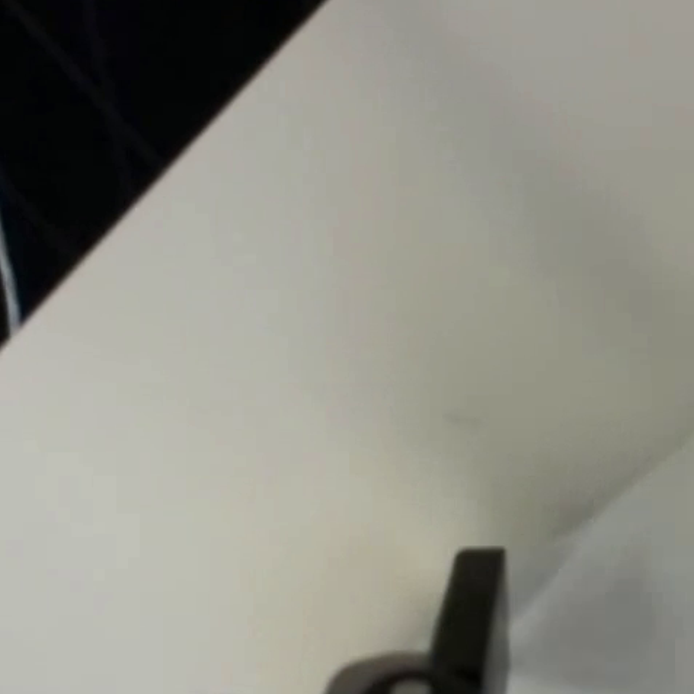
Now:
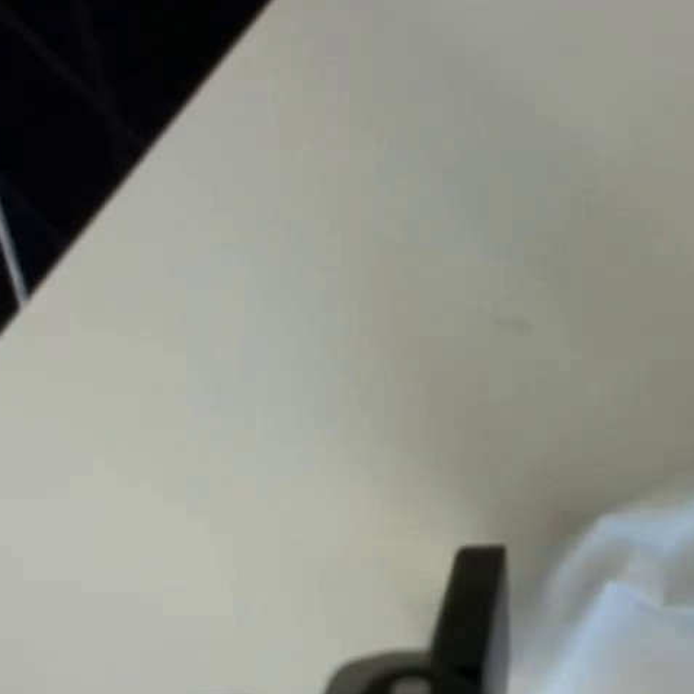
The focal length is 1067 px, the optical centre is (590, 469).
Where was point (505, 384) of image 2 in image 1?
[459, 473]
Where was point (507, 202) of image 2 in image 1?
[470, 295]
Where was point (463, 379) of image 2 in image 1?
[418, 465]
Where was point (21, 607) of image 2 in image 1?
out of view
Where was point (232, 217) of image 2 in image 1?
[196, 294]
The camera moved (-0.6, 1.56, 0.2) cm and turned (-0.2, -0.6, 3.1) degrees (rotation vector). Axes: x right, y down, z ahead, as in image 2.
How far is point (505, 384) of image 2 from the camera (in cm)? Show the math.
In image 1: (459, 473)
Lens distortion: small
Corrected for the turn = (459, 473) rotated by (0.2, 0.6, -3.1) degrees = (471, 476)
Parallax in y = 476 - 384 = 92 px
Pixels from centre = 476 - 469 = 7 px
Depth = (focal length * move down - pixels from centre * move ahead) / parallax = (1067 * 1.56 - 7 * 0.2) / 92 = (1664.52 - 1.4) / 92 = 1663.12 / 92 = 18.1 cm
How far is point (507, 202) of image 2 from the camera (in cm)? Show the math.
In image 1: (470, 295)
Lens distortion: small
Corrected for the turn = (470, 295) rotated by (0.2, 0.6, -3.1) degrees = (472, 298)
Parallax in y = 298 - 202 = 96 px
Pixels from centre = 298 - 469 = -171 px
Depth = (focal length * move down - pixels from centre * move ahead) / parallax = (1067 * 1.56 - (-171) * 0.2) / 96 = (1664.52 - (-34.2)) / 96 = 1698.72 / 96 = 17.7 cm
